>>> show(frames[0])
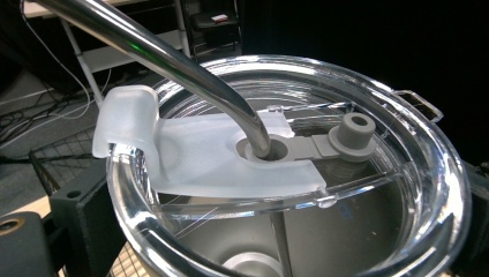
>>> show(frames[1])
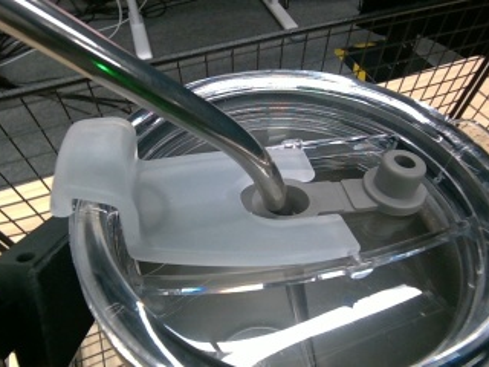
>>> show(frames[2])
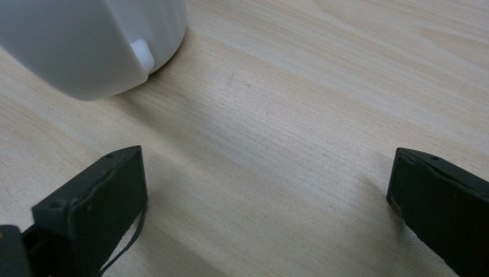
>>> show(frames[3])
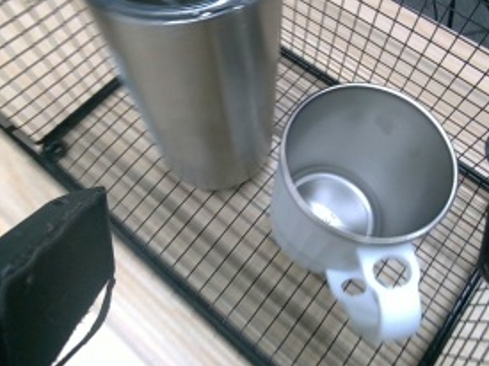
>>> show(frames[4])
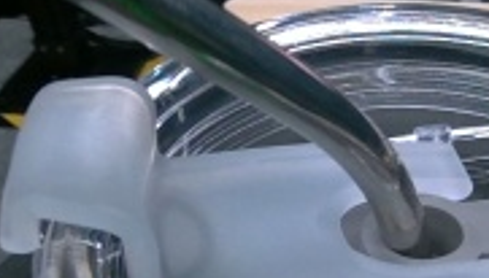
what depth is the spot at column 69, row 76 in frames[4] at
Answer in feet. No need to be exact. In camera coordinates, the spot at column 69, row 76 in frames[4] has a depth of 5 ft.
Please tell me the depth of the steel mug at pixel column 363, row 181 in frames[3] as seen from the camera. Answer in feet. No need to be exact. From where the picture was taken, the steel mug at pixel column 363, row 181 in frames[3] is about 1 ft away.
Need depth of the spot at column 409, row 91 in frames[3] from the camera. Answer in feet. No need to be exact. The depth of the spot at column 409, row 91 in frames[3] is 1 ft.
